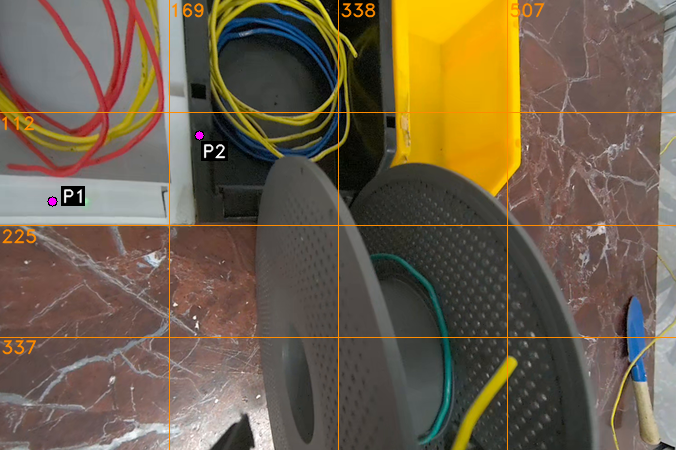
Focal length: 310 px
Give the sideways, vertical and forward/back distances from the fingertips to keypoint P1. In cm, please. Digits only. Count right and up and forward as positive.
[-15.3, 4.3, 9.9]
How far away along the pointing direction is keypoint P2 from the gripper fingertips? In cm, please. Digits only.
10.6
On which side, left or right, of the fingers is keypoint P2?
left
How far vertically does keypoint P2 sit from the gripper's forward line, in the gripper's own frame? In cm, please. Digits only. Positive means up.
7.3
